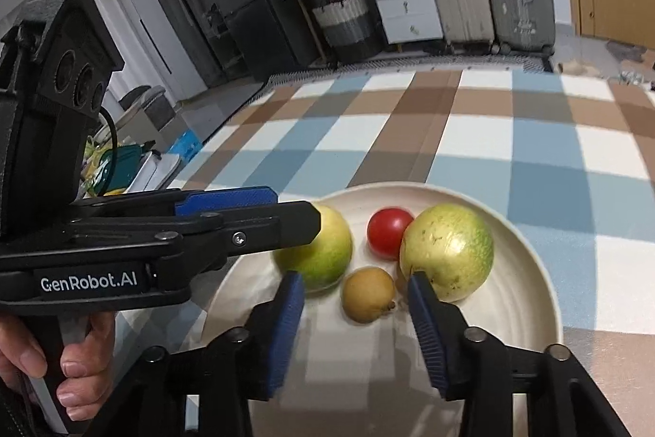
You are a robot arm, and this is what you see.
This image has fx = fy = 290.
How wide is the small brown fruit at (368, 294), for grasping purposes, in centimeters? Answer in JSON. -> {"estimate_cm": 3.0}
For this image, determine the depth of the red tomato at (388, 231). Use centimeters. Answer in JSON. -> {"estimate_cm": 16.4}
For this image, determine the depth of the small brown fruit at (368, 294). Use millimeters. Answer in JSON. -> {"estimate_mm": 145}
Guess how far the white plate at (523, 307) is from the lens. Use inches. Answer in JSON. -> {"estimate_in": 4.9}
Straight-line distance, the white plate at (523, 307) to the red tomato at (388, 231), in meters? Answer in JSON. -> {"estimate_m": 0.086}
